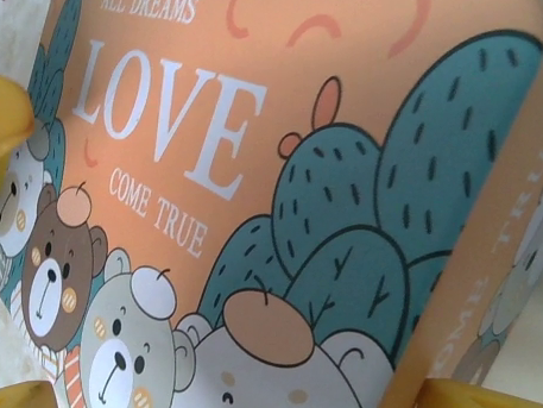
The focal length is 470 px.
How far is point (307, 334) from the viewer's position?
8.2 cm

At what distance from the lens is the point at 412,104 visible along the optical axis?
7.5 cm

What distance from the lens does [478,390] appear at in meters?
0.086

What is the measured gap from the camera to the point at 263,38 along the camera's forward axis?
0.098 metres

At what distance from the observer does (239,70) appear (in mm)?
101

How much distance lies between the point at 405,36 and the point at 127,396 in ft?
0.330

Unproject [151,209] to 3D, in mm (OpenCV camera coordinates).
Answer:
(-30, 2, 116)

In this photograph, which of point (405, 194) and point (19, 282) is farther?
point (19, 282)

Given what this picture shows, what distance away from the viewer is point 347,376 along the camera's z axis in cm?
7.6

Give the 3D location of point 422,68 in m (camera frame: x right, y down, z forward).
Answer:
(0.023, -0.021, 0.075)

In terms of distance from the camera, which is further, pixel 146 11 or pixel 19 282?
pixel 19 282

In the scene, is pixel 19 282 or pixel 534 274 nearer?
pixel 534 274

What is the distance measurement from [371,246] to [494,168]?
0.021 metres

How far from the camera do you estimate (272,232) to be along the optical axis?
3.54 inches

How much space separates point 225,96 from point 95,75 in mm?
63

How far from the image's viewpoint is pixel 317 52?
88 millimetres

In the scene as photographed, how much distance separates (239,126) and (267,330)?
4.2 centimetres

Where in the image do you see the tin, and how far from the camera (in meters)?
(305, 175), 0.086 meters
